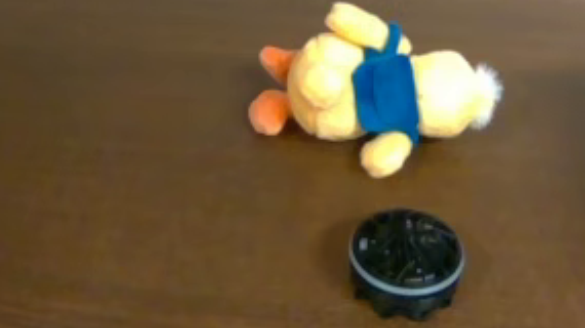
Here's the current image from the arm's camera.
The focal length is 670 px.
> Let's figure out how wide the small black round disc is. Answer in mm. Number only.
49
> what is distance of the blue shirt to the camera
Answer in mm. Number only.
373
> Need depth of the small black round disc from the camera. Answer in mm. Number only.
305
